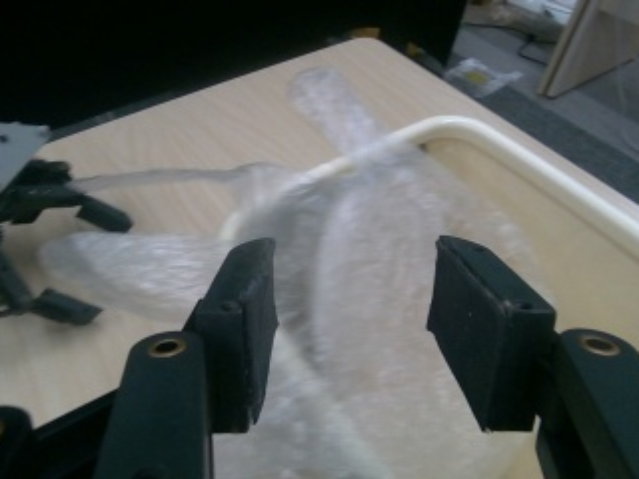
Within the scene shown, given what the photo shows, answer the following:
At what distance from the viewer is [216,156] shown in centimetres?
43.0

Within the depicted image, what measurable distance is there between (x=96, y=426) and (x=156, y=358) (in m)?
0.012

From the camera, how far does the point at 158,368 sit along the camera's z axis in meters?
0.061

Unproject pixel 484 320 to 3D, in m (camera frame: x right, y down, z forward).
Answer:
(0.030, 0.015, 0.078)

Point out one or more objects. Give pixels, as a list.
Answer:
- bubble wrap [346,190]

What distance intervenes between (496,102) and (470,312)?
1.676 metres

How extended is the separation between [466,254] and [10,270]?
292 millimetres

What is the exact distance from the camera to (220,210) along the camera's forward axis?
0.386 m

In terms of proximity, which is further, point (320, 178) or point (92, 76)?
point (92, 76)

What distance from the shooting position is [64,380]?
287 millimetres

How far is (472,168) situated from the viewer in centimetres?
24.0

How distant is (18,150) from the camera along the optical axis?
0.838 ft

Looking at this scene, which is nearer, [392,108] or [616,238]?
[616,238]

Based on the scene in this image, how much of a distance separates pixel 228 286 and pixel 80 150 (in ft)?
1.410

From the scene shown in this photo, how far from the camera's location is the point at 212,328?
7.1 cm

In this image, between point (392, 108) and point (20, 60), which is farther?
point (20, 60)

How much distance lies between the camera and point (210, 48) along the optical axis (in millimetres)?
1221

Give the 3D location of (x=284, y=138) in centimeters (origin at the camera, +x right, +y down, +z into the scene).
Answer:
(-3.6, -10.4, 44.9)
